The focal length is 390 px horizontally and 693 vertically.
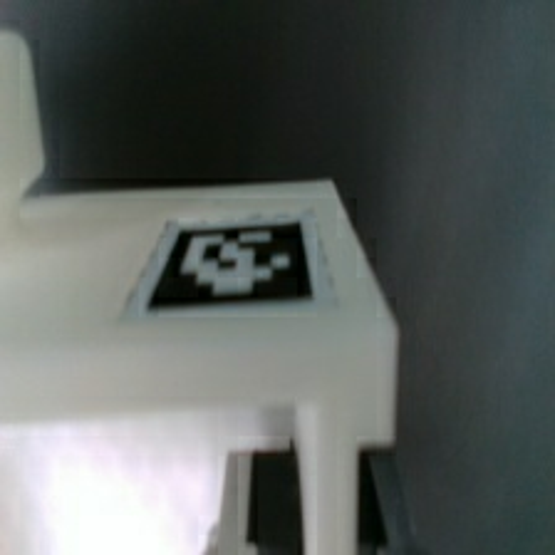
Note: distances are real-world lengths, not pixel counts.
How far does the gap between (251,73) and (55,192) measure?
61 mm

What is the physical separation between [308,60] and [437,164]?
4.4 centimetres

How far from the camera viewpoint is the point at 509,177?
0.405 feet

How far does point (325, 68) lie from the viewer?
11.5cm

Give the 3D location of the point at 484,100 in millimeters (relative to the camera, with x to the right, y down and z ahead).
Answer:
(61, -29, 119)

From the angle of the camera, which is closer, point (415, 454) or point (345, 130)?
point (345, 130)

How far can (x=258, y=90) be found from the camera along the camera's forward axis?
0.376ft

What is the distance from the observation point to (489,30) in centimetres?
11.6

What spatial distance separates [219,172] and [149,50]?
0.027 m

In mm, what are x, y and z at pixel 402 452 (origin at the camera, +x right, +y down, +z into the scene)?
(43, 36, 138)

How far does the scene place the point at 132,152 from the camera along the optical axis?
0.116 m

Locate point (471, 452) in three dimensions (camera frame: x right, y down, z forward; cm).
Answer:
(6.8, 3.6, 14.0)

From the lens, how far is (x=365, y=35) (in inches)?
4.48

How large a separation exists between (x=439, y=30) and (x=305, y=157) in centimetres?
4.4

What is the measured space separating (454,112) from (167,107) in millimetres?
86

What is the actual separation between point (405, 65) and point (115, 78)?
0.275 feet

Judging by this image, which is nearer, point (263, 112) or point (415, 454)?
point (263, 112)

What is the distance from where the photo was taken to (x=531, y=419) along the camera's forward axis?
139mm

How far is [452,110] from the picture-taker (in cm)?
11.9

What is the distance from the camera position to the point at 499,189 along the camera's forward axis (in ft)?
0.407
